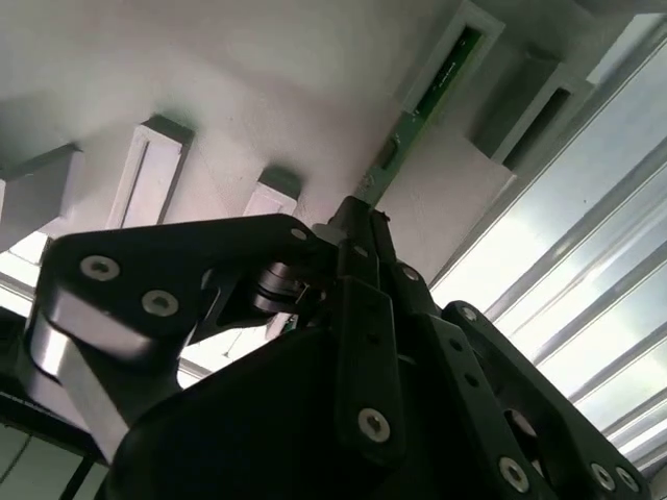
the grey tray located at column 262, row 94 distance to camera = 153 millimeters.
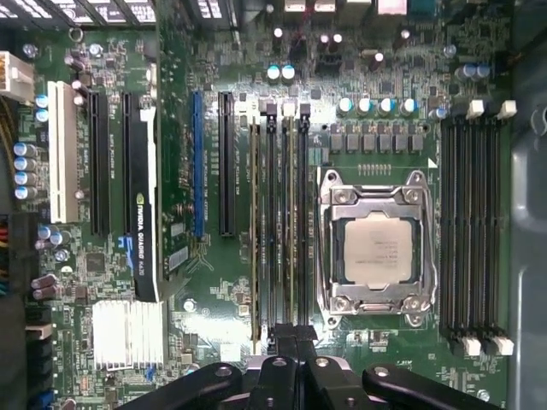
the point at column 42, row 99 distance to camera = 208 millimeters.
